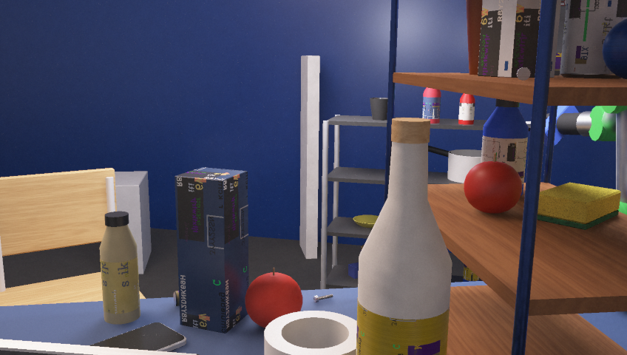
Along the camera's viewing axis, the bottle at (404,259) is 44.7 cm out.
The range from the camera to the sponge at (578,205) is 62.2 cm.
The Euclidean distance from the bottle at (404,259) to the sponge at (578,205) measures 27.7 cm.
